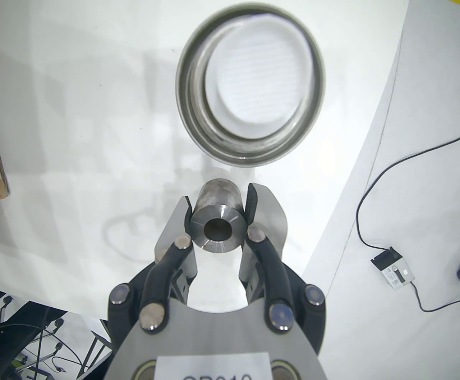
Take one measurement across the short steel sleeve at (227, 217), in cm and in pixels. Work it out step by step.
True size ≈ 3.0 cm
Edge pixels: (194, 209), (246, 222)
Apparent size = √((246 - 194)² + (222 - 209)²) = 54 px
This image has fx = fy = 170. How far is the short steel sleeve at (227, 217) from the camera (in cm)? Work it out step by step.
Distance from the camera = focal length · true size / apparent size = 170 · 3.0 / 54 = 9.4 cm
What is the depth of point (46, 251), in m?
0.209
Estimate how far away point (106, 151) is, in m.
0.155
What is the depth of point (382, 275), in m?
0.893
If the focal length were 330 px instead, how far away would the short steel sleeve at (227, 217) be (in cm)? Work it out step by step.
Distance from the camera = focal length · true size / apparent size = 330 · 3.0 / 54 = 18.3 cm
